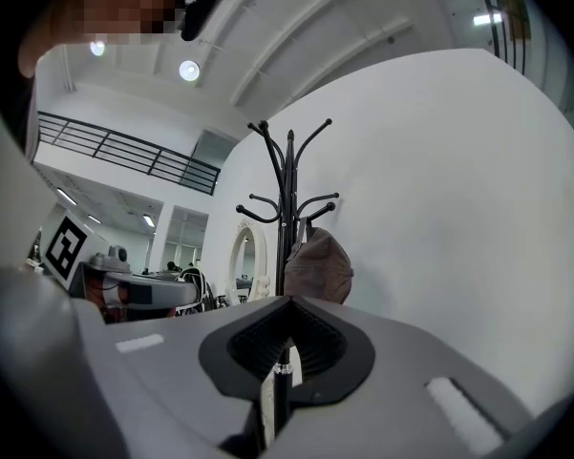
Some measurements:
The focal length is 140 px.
Prompt: Depth estimate for the cap at (319, 266), please. Give it in inches. Round it.
Response: roughly 10 inches

Prompt: Depth reading at the surface at (255, 194)? Give it in inches. Round it.
Response: roughly 46 inches

Prompt: Okay, the pole at (287, 203) versus the surface at (193, 132): which one's closer to the camera?
Response: the pole at (287, 203)

Prompt: What's the range from the camera to the surface at (370, 163)? Give it in inches. Round it.
Response: roughly 18 inches

Prompt: camera to the surface at (203, 188) distance pls
Give it in inches. Round it.
Response: roughly 126 inches

Prompt: Camera-to-surface at (389, 166) range? Give it in inches. Round it.
Response: roughly 16 inches

Prompt: what is distance of the surface at (373, 112) to the camera
Give it in inches. Round it.
Response: roughly 18 inches

